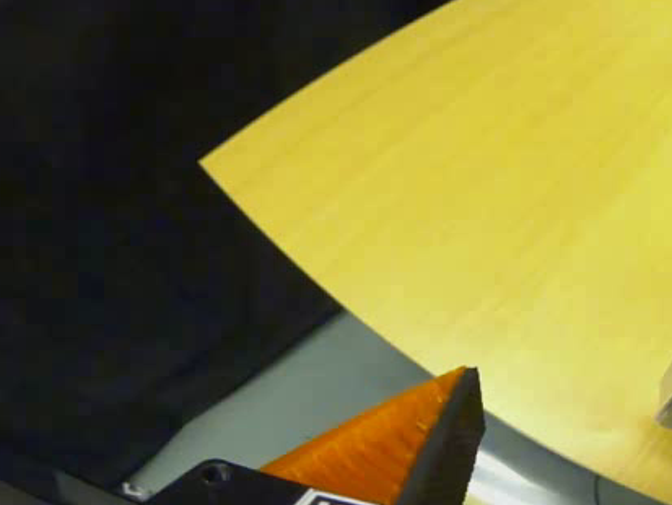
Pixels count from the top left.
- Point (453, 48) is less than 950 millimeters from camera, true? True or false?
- true
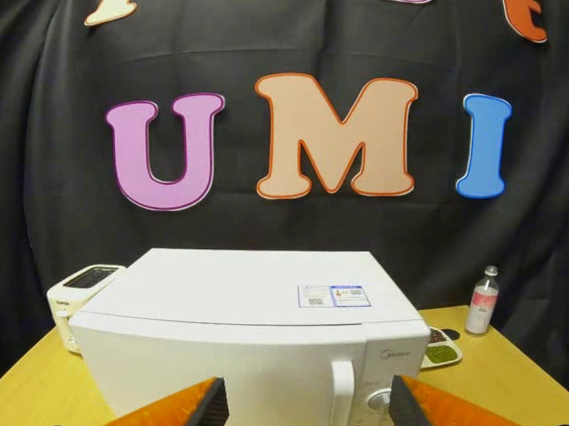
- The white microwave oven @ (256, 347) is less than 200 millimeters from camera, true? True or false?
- false
